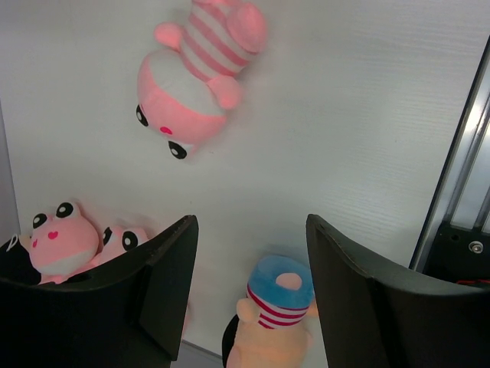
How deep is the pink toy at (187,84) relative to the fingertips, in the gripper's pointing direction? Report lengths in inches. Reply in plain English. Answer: Ignoring sideways offset, the pink toy at (187,84) is ahead of the fingertips along the gripper's axis by 7.9 in.
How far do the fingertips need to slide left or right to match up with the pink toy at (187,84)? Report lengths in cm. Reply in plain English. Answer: Measured sideways from the fingers, the position of the pink toy at (187,84) is 6.7 cm to the left.
